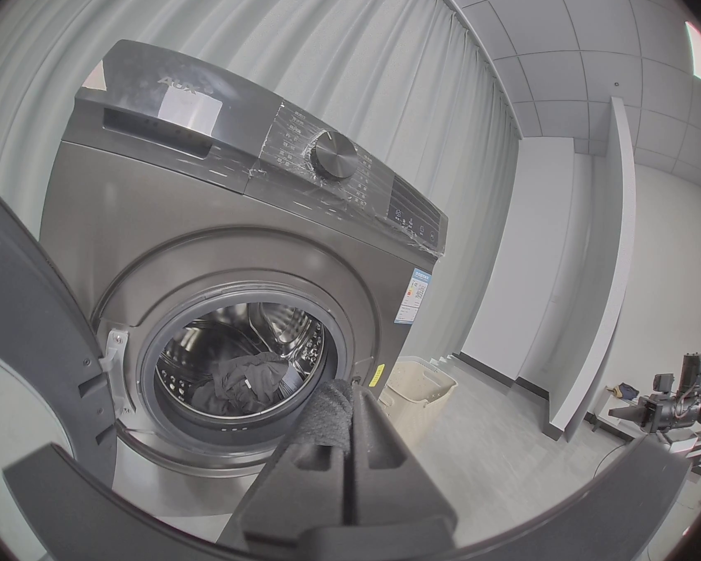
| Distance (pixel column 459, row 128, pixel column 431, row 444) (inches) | 75.7 |
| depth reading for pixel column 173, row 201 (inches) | 6.4 |
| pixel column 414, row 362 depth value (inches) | 38.8 |
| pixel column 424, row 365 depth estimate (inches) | 38.0 |
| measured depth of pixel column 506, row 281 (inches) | 79.3 |
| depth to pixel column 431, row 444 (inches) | 33.8 |
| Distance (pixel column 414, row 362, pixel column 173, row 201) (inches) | 41.9 |
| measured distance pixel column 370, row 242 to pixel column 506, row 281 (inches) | 93.3 |
